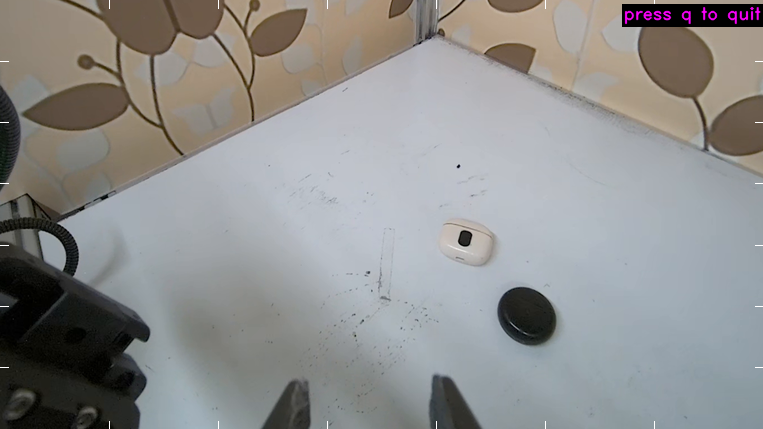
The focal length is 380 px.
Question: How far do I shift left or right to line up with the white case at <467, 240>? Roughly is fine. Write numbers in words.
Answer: Right: eleven centimetres

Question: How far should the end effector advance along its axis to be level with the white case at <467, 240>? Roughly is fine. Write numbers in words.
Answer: Twenty-six centimetres

